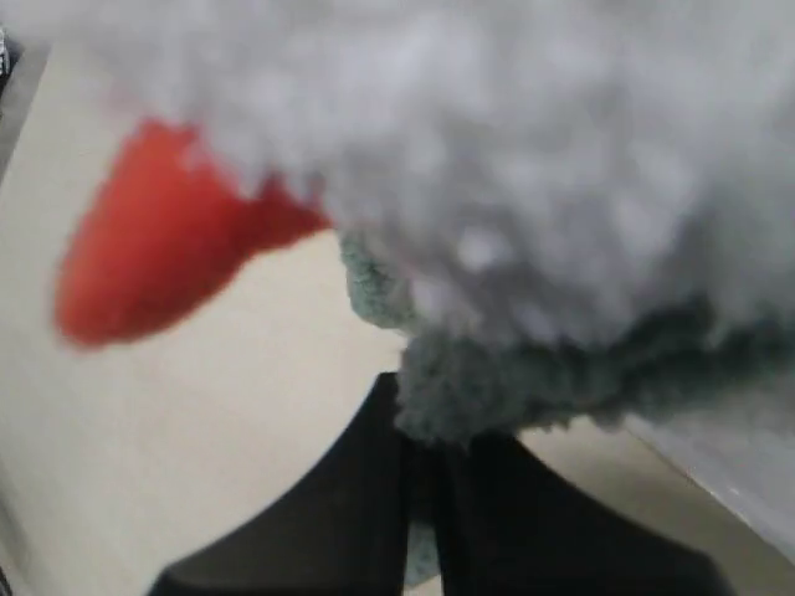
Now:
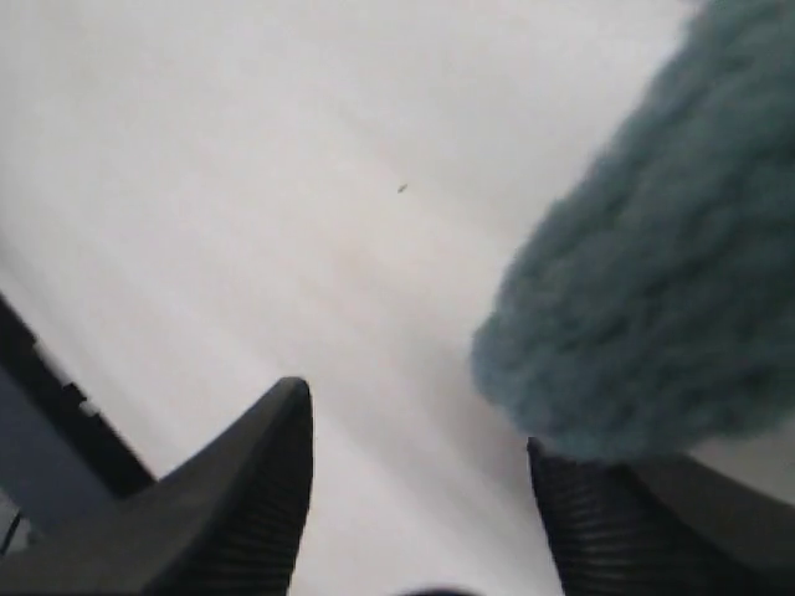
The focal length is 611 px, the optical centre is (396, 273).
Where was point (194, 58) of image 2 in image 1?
[251, 417]
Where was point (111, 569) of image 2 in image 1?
on the gripper
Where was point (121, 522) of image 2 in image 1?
on the gripper
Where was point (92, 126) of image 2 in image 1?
[154, 464]
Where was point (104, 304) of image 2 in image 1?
out of view
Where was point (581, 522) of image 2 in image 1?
on the gripper
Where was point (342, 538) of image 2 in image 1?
out of view
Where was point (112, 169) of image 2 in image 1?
[167, 503]
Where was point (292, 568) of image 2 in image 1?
on the gripper
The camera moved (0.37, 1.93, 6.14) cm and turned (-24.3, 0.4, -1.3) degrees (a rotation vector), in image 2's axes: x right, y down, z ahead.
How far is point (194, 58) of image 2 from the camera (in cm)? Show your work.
Match in image 1: (251, 417)
Lens distortion: small
Without the rotation = (251, 417) rotated by (24.3, -0.4, 1.3) degrees = (247, 150)
Disparity in y = 150 - 58 = 92 px
Pixels from centre = 150 - 273 = -123 px
Depth = (focal length * move down - pixels from centre * move ahead) / disparity = (611 * 1.93 - (-123) * 6.14) / 92 = (1179.23 - (-755.22)) / 92 = 1934.45 / 92 = 21.0 cm
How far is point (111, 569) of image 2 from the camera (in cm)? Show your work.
Match in image 1: it moves with the camera, so can't triangulate
Depth: about 5.7 cm
